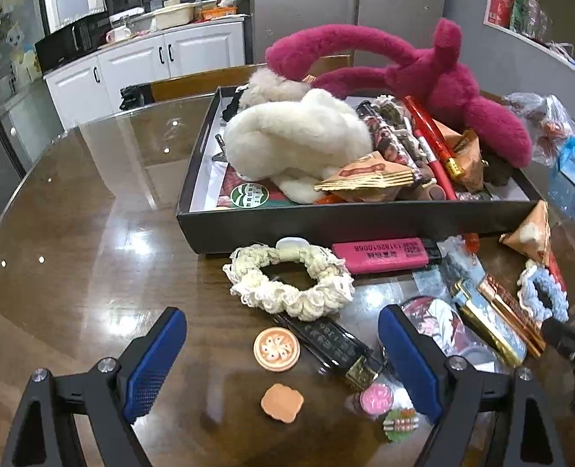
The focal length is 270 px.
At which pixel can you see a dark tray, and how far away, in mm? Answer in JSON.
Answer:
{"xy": [334, 226], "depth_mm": 161}

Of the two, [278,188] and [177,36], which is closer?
[278,188]

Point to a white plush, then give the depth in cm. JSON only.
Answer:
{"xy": [299, 139], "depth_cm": 15.3}

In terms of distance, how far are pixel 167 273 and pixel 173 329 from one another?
8.1cm

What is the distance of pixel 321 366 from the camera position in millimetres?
133

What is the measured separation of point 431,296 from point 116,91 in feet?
5.936

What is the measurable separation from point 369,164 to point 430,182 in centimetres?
5.9

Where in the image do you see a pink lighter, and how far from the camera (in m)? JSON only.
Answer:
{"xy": [382, 254], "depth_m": 0.167}

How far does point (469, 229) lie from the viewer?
180 mm

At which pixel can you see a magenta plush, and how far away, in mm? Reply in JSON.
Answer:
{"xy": [456, 86], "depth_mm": 177}

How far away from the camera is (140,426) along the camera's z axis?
0.103m

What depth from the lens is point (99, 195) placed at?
0.221 meters

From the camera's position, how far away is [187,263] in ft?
0.574

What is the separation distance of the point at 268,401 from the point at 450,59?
0.287 meters

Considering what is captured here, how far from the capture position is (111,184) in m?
0.232

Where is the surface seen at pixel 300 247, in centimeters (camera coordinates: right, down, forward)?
(0.8, 0.8, 15.8)

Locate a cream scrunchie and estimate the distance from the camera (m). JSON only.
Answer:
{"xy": [290, 287], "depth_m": 0.130}

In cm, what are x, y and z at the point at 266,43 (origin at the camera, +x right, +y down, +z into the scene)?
(-8.6, -80.1, 92.3)

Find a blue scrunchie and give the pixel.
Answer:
[545,291]

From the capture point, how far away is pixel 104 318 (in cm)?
14.4

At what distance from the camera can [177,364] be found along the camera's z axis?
131 millimetres

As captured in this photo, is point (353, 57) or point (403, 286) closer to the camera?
point (403, 286)

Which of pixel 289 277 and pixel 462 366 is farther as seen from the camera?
pixel 289 277
